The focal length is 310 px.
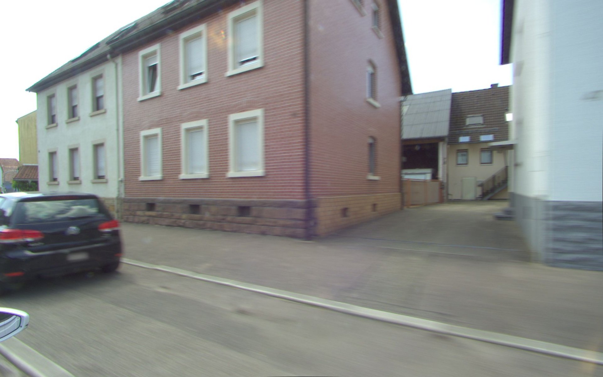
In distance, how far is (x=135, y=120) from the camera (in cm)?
1228

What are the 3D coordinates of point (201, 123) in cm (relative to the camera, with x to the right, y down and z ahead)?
(-330, -223, 1019)

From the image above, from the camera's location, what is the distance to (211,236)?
889 centimetres

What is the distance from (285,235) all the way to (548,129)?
6028 millimetres

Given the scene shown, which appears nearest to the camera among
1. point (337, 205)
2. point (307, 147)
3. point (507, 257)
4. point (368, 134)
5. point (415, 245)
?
point (507, 257)

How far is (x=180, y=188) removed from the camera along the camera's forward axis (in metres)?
10.8

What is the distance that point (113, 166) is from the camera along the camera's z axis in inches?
522

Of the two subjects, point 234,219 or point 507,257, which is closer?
point 507,257

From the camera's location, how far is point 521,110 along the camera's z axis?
958cm

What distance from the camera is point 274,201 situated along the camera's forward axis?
8.55m

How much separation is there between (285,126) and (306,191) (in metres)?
1.79

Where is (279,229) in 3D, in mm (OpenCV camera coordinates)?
(-597, 924, 8432)

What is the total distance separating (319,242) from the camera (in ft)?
26.4

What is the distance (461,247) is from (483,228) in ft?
10.6

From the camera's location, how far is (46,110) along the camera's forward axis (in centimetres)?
1711

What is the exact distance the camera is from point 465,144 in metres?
25.5

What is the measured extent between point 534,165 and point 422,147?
59.4ft

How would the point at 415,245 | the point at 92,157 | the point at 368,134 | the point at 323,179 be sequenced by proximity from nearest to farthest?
1. the point at 415,245
2. the point at 323,179
3. the point at 368,134
4. the point at 92,157

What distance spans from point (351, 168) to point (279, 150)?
327cm

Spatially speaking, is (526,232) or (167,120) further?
(167,120)

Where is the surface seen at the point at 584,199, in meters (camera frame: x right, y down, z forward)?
(4.69, 0.08, 5.11)

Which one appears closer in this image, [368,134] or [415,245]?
[415,245]

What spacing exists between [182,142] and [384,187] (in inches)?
344
